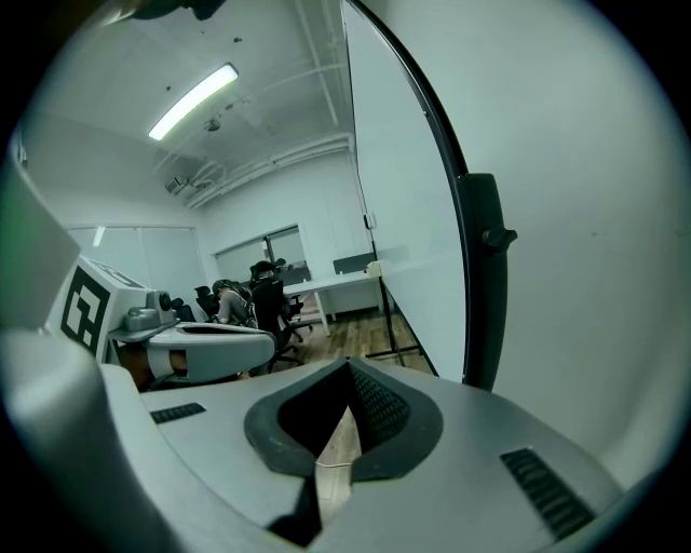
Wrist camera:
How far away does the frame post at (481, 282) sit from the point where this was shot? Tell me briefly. The z-distance from the camera to the frame post at (481, 282) is 12.2 centimetres.
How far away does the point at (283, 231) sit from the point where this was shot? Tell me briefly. The z-distance from the camera to the point at (283, 231) is 285.6 centimetres.
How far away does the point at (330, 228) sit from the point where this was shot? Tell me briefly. The z-distance from the camera to the point at (330, 228) is 267.1 centimetres.
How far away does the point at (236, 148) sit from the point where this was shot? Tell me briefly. The z-distance from the camera to the point at (236, 148) is 235.3 centimetres.
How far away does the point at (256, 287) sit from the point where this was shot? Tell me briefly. The z-distance from the camera to the point at (256, 287) is 135.0 centimetres.
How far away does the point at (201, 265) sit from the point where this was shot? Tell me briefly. The z-distance from the camera to the point at (201, 265) is 275.2 centimetres.
